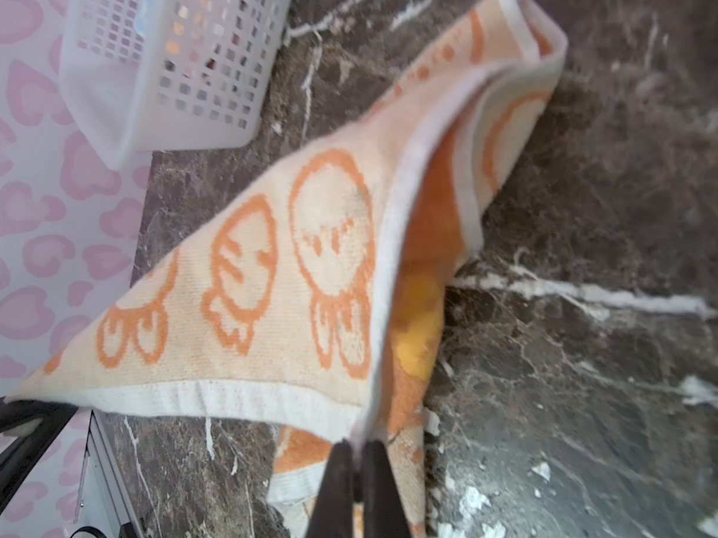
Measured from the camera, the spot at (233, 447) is 13.3 in away.
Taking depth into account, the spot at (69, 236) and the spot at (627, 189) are 25.5 in apart.
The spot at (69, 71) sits 17.6 in from the camera.
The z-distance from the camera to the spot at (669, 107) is 5.4 in.
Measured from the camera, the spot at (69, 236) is 21.5 in away.
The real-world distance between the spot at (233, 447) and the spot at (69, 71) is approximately 17.5 in.
